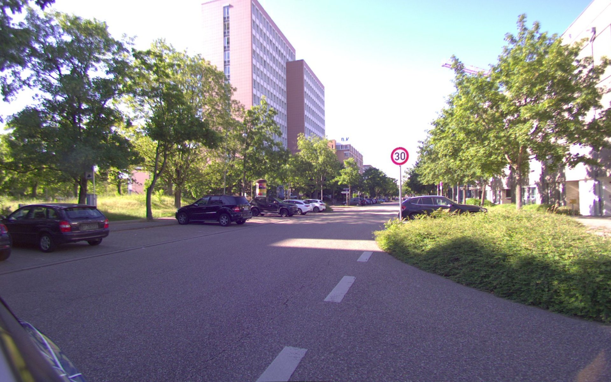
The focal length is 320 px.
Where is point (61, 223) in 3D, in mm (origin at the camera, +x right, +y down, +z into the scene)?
(-6952, 955, 9246)

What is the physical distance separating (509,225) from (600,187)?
19.1 meters

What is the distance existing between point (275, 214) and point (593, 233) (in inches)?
877

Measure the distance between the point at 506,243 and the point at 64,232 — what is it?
1126 cm

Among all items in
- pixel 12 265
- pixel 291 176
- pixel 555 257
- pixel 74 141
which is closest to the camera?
pixel 555 257

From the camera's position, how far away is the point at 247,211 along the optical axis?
60.7ft

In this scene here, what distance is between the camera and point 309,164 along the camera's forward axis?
126ft

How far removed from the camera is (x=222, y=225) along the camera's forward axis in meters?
17.8

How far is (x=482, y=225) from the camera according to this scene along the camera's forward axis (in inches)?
294

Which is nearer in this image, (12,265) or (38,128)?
(12,265)

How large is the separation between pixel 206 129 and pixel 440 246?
50.4ft

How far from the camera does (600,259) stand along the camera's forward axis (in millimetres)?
4582

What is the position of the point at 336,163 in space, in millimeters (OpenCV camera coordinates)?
(4610, -3291, 40627)

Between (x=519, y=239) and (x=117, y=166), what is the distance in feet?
58.6

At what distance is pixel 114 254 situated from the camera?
956 centimetres

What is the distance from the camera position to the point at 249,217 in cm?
1842

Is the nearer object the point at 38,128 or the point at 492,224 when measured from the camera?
the point at 492,224

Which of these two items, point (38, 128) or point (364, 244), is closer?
point (364, 244)

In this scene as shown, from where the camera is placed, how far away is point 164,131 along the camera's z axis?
1754cm

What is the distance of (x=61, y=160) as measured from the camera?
17.1 metres

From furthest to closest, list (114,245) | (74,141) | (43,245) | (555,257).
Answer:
(74,141), (114,245), (43,245), (555,257)

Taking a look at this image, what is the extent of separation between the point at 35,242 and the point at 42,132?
37.1 feet

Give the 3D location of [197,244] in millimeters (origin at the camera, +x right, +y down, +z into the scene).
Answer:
(-3623, 1874, 11118)
